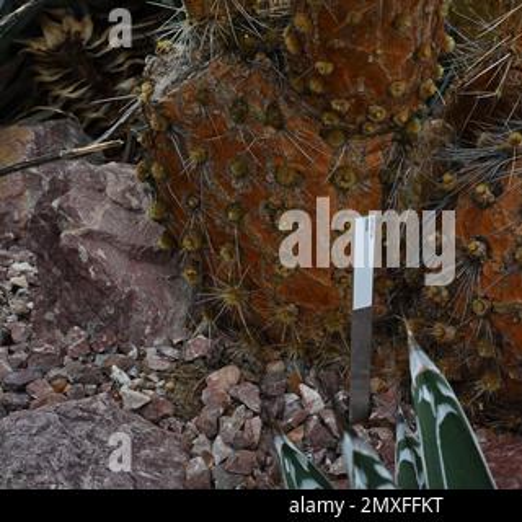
1. the plant tag stake broader than 0.03 m
No
